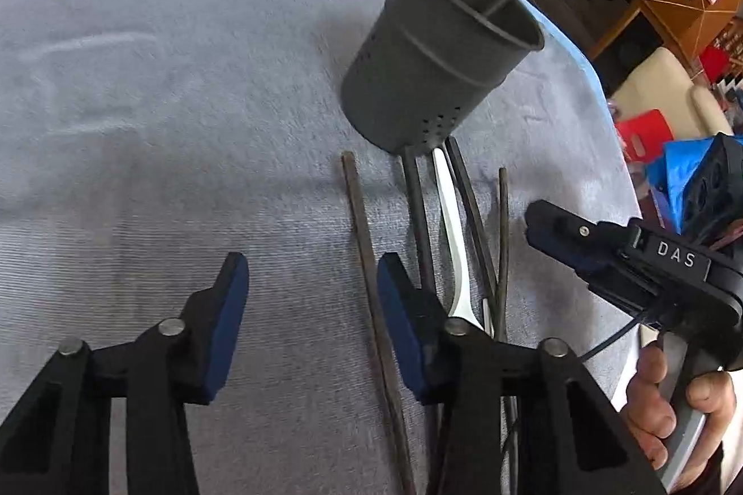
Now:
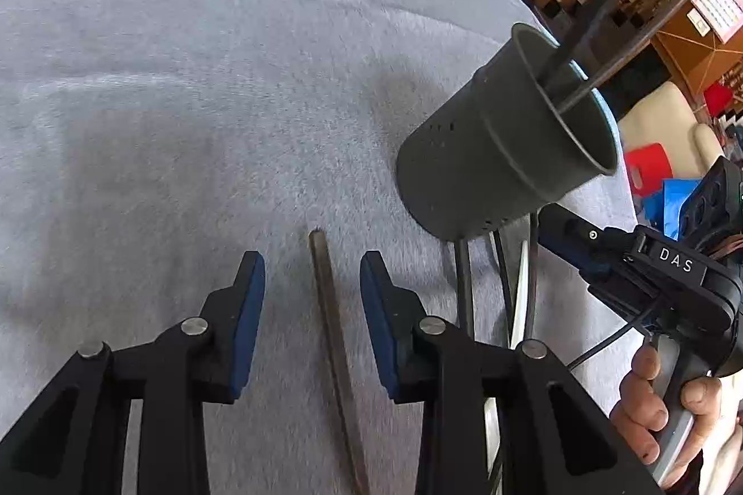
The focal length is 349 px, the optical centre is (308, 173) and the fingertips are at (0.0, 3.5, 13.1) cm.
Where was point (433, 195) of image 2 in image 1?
[375, 109]
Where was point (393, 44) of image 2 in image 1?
[345, 1]
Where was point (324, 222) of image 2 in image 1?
[271, 134]
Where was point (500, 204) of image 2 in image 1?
[433, 102]
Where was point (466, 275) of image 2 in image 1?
[415, 181]
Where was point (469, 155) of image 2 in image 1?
[396, 63]
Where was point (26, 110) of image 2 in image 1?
[25, 68]
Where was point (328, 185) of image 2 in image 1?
[275, 105]
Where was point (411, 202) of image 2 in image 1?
[355, 118]
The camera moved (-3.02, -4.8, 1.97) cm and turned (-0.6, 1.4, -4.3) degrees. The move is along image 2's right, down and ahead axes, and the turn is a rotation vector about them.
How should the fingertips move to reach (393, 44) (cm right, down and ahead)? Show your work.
Same point in image 1: (345, 1)
Lens distortion: too large to triangulate
Estimated depth ≈ 25.1 cm
Right of the camera ≈ 6.6 cm
Down from the camera ≈ -9.9 cm
From the fingertips = (right, down, depth) - fingertips = (6.6, -9.9, 25.1) - (0.0, 3.5, 13.1) = (6.6, -13.4, 12.0) cm
Would the fingertips close on that exact spot? no
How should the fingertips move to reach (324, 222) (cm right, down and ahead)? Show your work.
Same point in image 1: (271, 134)
Lens distortion: small
Without the rotation = (271, 134) rotated by (0.6, -1.4, 4.3) degrees = (265, 127)
Disparity in y = 127 - 222 = -95 px
Pixels from centre = 127 - 173 = -46 px
Depth = (focal length × move down - pixels from centre × move ahead) / disparity = (349 × (-4.8) - (-46) × 1.97) / (-95) = (-1675.2 - (-90.62)) / (-95) = -1584.58 / (-95) = 16.7 cm
Right of the camera = (x - centre x) × depth / focal length = (324 - 308) × 16.7 / 349 = 0.8 cm
Down from the camera = (y - centre y) × depth / focal length = (222 - 173) × 16.7 / 349 = 2.3 cm
From the fingertips = (right, down, depth) - fingertips = (0.8, 2.3, 16.7) - (0.0, 3.5, 13.1) = (0.8, -1.2, 3.6) cm
Would the fingertips close on that exact spot? no
